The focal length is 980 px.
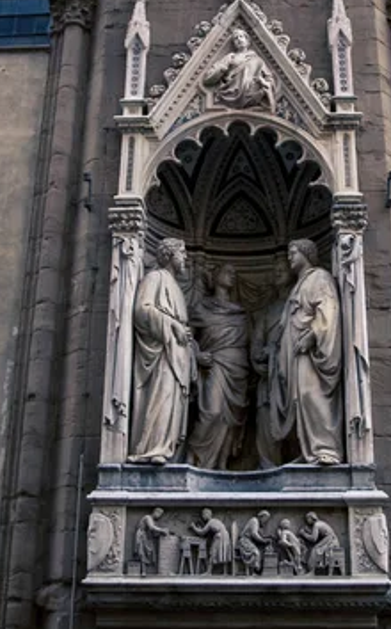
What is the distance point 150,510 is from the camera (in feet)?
27.3

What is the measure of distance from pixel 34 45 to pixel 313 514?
6377 mm

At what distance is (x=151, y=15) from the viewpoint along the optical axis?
1048cm

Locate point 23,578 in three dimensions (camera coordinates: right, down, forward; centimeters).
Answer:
(-152, 234, 886)

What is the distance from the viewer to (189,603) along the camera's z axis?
800 cm

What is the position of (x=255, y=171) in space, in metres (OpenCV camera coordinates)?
(0.62, -1.48, 10.13)

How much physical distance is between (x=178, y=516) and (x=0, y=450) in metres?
2.11

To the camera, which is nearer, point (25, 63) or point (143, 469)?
point (143, 469)

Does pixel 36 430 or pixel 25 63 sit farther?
pixel 25 63

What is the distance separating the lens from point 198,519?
828cm

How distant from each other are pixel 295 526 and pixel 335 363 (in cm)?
146

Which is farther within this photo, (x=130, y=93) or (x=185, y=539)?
(x=130, y=93)

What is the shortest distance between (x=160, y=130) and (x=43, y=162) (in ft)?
5.16

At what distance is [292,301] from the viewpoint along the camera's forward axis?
9.06 meters

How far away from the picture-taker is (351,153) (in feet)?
30.8

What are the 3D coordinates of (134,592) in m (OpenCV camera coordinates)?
(-0.49, 2.24, 8.01)

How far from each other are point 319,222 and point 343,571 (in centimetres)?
355

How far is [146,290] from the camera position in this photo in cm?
906

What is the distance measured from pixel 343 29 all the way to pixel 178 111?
6.36 feet

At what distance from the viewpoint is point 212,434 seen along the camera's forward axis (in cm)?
918

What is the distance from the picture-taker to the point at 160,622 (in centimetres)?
807
